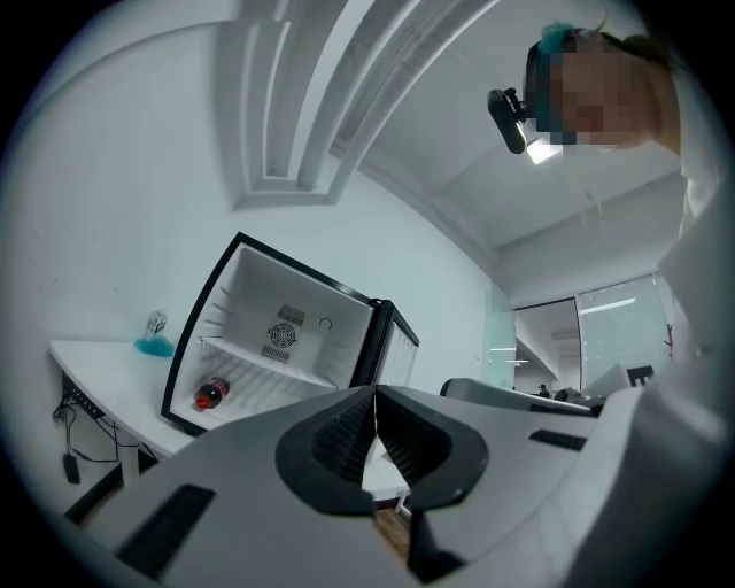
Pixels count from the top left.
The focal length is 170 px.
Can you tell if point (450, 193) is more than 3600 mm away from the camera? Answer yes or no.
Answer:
no
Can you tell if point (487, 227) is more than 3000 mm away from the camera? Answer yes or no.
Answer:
no
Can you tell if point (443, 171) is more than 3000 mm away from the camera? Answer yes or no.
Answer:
no
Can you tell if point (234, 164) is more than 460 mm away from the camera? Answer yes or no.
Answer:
yes
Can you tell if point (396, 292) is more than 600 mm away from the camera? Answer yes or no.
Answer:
yes
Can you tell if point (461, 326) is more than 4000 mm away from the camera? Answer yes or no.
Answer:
no
